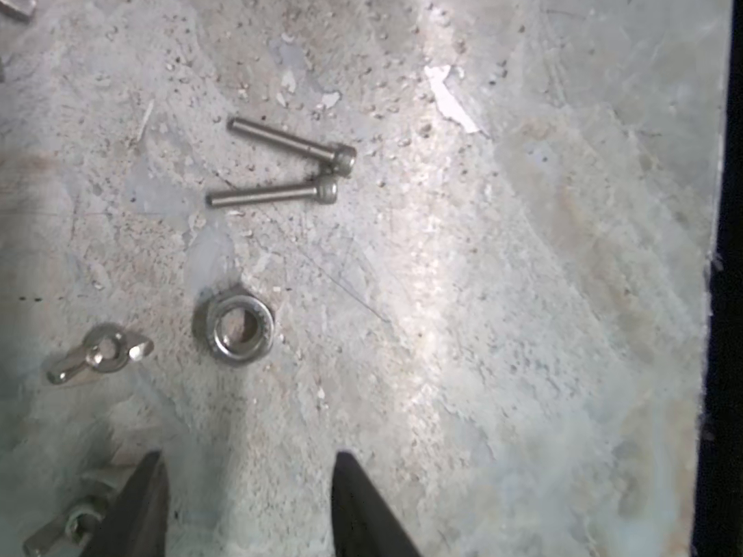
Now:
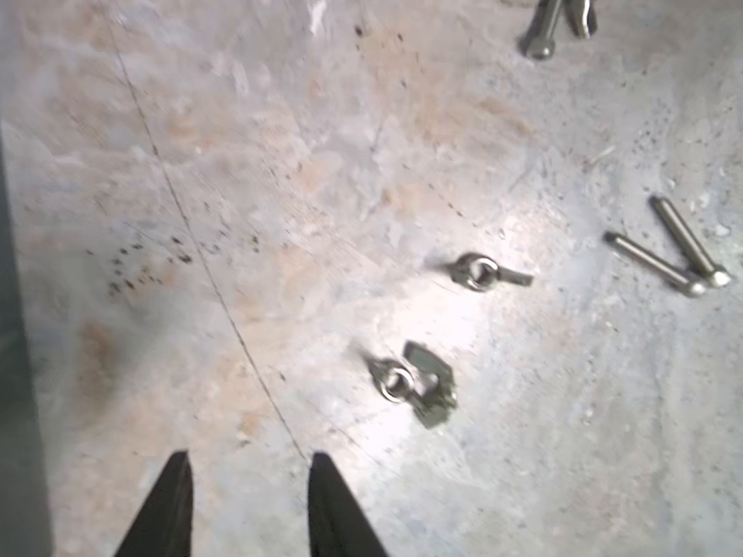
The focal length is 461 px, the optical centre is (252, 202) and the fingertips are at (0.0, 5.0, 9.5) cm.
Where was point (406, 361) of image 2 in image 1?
[89, 489]
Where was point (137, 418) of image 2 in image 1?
out of view
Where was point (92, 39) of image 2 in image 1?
out of view
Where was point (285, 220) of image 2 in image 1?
out of view
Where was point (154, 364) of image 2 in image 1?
out of view
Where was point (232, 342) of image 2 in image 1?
out of view
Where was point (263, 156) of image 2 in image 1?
out of view
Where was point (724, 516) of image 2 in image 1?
[538, 388]
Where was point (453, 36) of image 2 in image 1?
out of view
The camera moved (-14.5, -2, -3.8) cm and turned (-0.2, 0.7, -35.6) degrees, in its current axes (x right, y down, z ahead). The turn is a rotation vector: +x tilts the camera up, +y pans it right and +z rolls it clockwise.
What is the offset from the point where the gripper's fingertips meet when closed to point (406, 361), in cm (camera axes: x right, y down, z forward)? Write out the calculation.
In image 1: (89, 489)
Lens distortion: small
With the camera's turn undone = (89, 489) rotated by (0.2, -0.7, 35.6) degrees = (-54, 338)
Shift in x = -54 − 406 = -460 px
Pixels from centre = -54 − 252 = -306 px
Depth = (focal length × move right − pixels from centre × move ahead) / shift = (461 × (-14.5) − (-306) × (-3.8)) / (-460) = (-6684.5 − 1162.8) / (-460) = -7847.3 / (-460) = 17.1 cm
Right of the camera ≈ 5.7 cm
Down from the camera ≈ 5.5 cm
From the fingertips = (right, down, depth) − fingertips = (5.7, 5.5, 17.1) − (0.0, 5.0, 9.5) = (5.7, 0.5, 7.6) cm
If I closed now, would that point be between the fingertips? no
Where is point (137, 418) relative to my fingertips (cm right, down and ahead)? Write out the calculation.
In image 1: out of view, so can't triangulate
Estimated depth ≈ 17.5 cm
Right of the camera ≈ -4.3 cm
Down from the camera ≈ 7.7 cm
From the fingertips = (right, down, depth) − fingertips = (-4.3, 7.7, 17.5) − (0.0, 5.0, 9.5) = (-4.3, 2.7, 8.0) cm
If I closed now, would that point be between the fingertips? no
